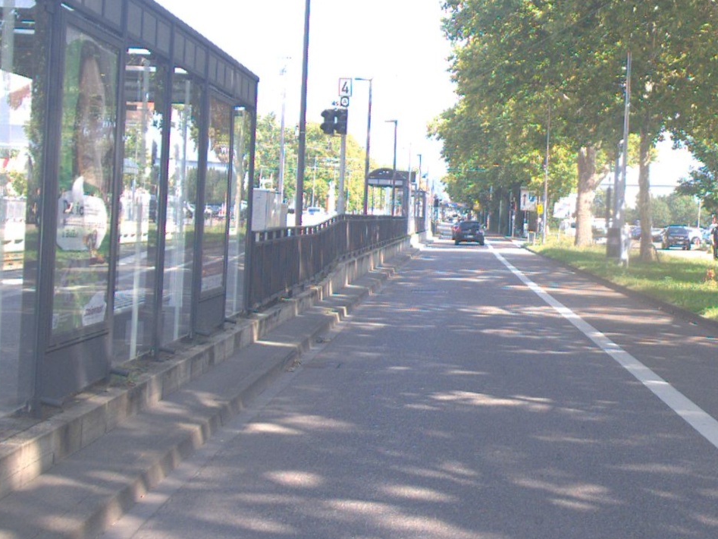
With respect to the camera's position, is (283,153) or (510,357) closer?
(510,357)

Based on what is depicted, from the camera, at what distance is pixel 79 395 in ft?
25.2

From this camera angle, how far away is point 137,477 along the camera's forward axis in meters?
6.66

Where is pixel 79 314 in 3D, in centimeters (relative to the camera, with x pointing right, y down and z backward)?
(-168, 25, -765)

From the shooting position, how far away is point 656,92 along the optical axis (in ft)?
152

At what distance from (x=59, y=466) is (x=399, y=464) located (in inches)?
76.5

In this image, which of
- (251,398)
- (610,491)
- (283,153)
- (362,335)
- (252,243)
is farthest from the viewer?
(283,153)

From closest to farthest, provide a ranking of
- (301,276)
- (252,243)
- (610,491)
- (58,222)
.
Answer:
(610,491) < (58,222) < (252,243) < (301,276)

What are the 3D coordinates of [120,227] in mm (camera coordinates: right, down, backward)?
(-1563, -270, -8312)

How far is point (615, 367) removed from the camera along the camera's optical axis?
1218cm

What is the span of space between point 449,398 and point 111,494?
436 cm

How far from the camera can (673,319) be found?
1808 cm

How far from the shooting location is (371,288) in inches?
1000

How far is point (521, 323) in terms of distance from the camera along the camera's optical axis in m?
17.3

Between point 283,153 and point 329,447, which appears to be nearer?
point 329,447

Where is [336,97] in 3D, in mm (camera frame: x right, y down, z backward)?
(-514, -3684, -27671)

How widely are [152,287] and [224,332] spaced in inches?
74.2

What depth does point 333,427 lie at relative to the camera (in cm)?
876

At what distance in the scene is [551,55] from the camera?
4453 centimetres

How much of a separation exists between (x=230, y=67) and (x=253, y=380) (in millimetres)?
3228

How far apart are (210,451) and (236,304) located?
557cm

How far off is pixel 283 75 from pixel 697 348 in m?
6.43
